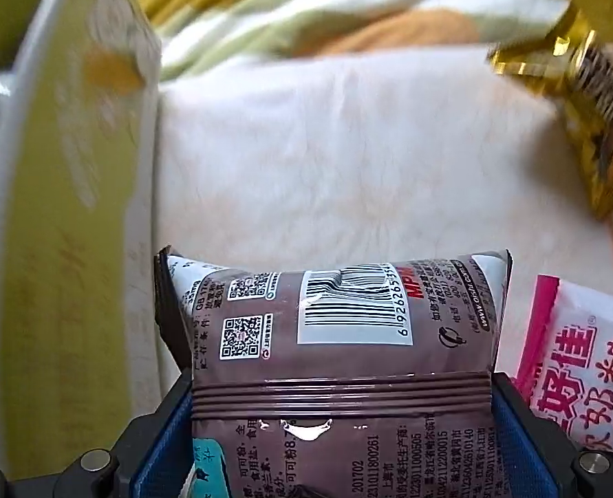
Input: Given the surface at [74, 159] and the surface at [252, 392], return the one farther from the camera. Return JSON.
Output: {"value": "surface at [74, 159]"}
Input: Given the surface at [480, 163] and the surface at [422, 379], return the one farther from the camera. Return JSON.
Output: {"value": "surface at [480, 163]"}
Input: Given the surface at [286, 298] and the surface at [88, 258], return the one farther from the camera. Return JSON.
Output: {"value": "surface at [88, 258]"}
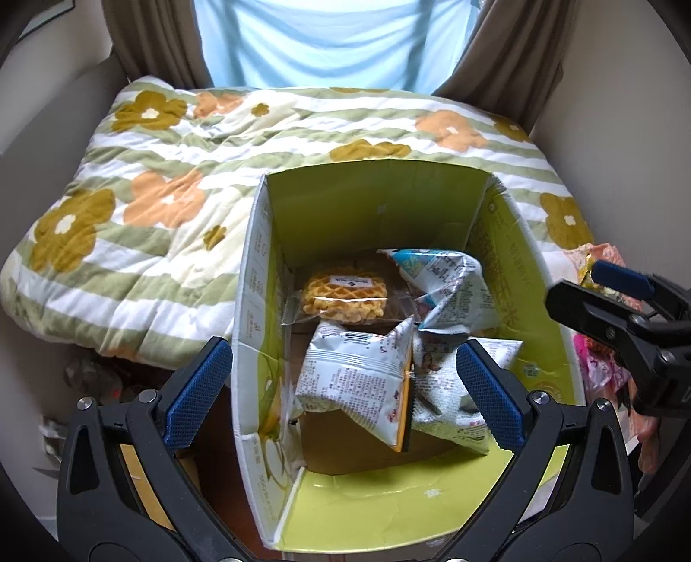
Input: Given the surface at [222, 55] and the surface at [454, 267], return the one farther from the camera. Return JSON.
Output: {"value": "surface at [222, 55]"}
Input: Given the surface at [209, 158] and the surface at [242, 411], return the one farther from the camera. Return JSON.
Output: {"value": "surface at [209, 158]"}
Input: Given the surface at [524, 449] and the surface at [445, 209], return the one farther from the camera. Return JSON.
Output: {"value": "surface at [445, 209]"}
